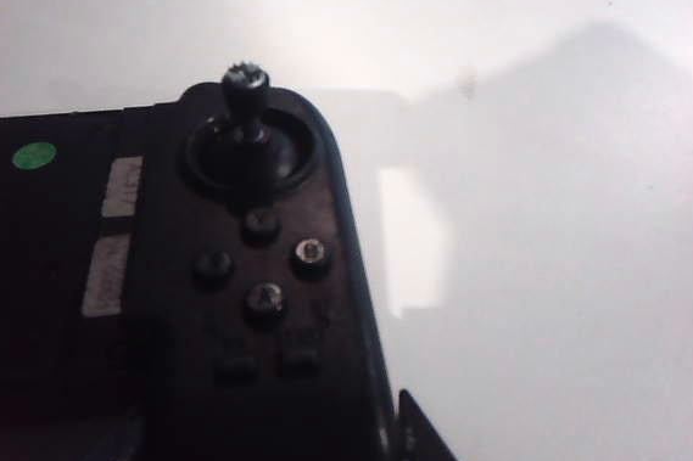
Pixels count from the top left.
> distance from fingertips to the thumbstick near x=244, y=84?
The thumbstick near x=244, y=84 is 2.2 in away.
